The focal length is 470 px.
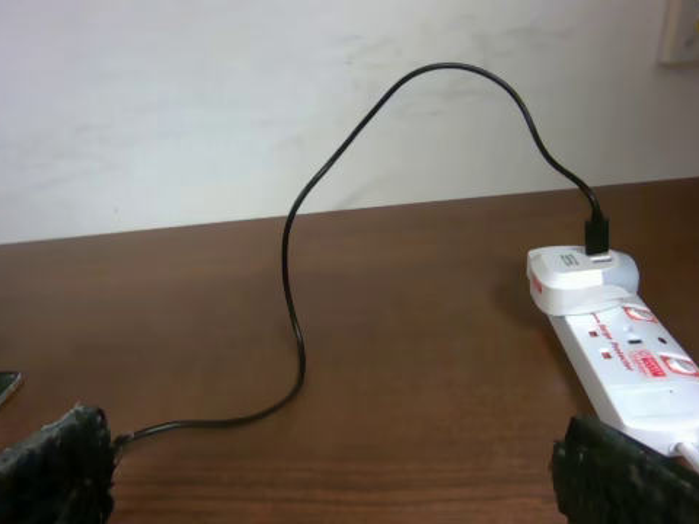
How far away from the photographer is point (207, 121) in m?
0.582

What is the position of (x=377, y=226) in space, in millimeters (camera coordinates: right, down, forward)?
(34, -43, 573)

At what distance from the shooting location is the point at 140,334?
1.417 ft

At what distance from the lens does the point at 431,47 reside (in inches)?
21.12

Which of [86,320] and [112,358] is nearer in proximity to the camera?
[112,358]

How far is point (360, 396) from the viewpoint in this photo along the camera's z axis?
0.331m

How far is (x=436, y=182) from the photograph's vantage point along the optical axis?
0.616m

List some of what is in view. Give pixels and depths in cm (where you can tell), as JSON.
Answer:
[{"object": "socket", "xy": [628, 357], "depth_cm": 29.6}, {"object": "charger cable", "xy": [286, 277]}]

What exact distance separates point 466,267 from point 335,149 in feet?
0.781

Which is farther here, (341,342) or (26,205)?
(26,205)

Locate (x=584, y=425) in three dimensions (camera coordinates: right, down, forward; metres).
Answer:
(0.044, 0.030, 0.088)

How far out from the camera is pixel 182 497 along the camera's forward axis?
0.277 meters

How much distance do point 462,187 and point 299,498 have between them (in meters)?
0.454

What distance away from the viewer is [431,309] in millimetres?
410

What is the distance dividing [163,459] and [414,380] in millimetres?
176

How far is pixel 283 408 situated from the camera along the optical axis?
1.083 ft

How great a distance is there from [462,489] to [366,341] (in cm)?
14.5

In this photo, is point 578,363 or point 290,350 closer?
point 578,363
